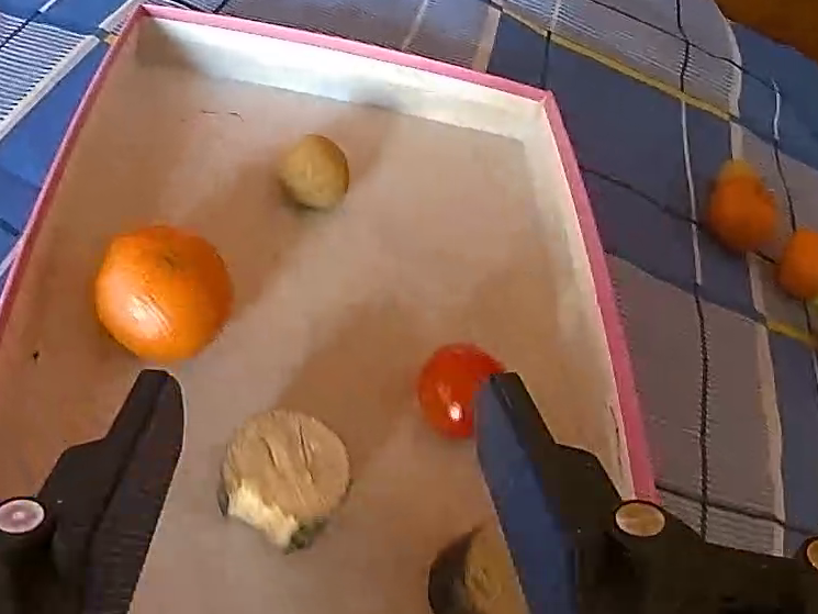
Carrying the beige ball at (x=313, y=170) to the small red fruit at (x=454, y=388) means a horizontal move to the right in the frame.
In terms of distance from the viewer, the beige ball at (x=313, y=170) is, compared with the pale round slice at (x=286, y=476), farther.
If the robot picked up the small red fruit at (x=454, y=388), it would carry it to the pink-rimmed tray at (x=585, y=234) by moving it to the right in the frame.
